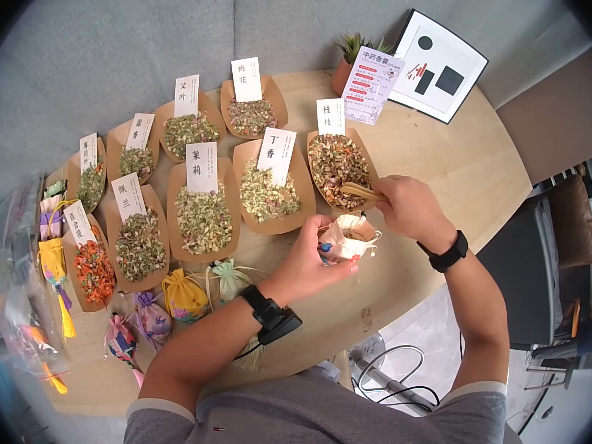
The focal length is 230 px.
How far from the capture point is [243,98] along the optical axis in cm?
42.3

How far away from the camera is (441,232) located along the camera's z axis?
25.9cm

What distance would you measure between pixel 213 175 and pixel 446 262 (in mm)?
387

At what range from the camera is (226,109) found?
39.9 cm

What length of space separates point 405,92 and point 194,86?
512 mm

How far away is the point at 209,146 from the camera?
349mm

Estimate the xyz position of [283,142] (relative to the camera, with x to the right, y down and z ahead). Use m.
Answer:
(-0.022, -0.139, 0.383)

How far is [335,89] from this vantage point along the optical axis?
1.522ft

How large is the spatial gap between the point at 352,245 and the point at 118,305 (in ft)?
1.354

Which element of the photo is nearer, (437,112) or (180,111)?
(180,111)

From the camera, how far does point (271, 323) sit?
0.990ft

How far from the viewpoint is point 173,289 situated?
0.304 meters

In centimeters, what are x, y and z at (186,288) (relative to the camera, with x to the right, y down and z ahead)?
(-16.9, 10.2, 31.1)

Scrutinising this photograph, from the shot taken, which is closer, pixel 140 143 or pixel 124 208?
pixel 124 208

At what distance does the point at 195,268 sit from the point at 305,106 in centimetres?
39.5

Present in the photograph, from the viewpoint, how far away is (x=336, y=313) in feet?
1.197

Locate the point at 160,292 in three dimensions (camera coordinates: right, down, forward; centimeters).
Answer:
(-22.4, 11.6, 31.5)

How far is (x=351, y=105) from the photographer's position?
432 millimetres

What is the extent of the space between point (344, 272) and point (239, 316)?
0.154 meters

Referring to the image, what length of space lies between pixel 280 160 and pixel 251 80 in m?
0.202

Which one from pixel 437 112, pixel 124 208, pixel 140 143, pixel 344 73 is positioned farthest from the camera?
pixel 437 112

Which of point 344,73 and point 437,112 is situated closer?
point 344,73

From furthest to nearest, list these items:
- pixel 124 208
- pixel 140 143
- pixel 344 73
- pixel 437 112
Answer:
pixel 437 112 > pixel 344 73 > pixel 140 143 > pixel 124 208
